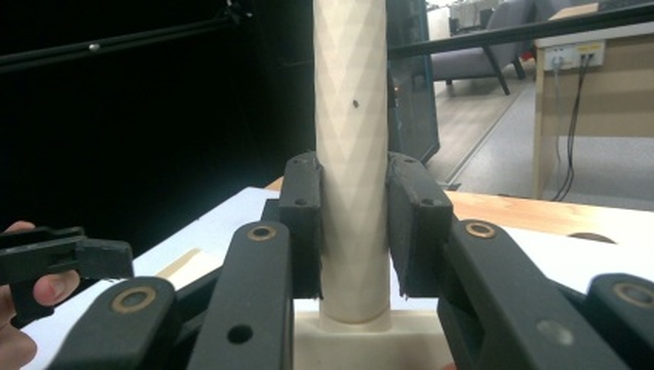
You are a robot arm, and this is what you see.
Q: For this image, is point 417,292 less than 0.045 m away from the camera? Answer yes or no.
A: no
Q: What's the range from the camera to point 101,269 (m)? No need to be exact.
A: ~0.21 m
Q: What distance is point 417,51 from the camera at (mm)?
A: ~1091 mm
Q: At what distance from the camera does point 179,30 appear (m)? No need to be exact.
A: ~1.15 m
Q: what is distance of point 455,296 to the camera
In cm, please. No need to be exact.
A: ~7 cm
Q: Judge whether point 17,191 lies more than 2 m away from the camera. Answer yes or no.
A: no
